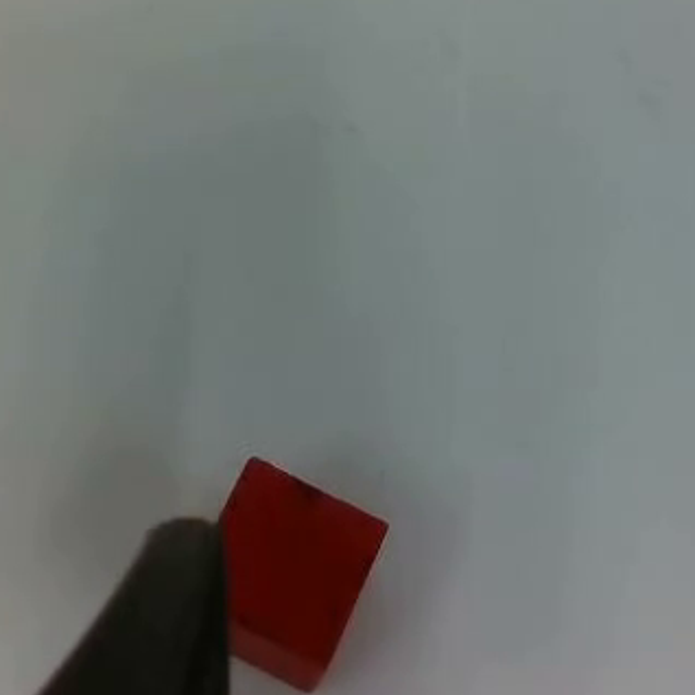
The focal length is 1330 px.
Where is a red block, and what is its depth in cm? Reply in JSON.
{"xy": [300, 569], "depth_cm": 40.6}
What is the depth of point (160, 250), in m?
0.506
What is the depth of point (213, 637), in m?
0.095
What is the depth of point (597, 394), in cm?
49.6
